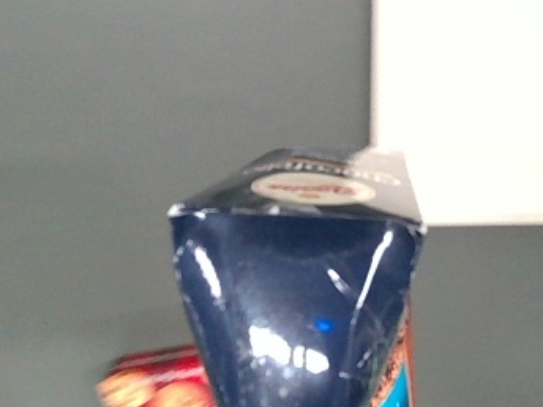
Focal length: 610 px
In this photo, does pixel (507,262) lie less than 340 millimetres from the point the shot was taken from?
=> no
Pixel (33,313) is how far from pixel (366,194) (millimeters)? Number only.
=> 456
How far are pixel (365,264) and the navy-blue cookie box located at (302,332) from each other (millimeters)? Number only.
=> 14
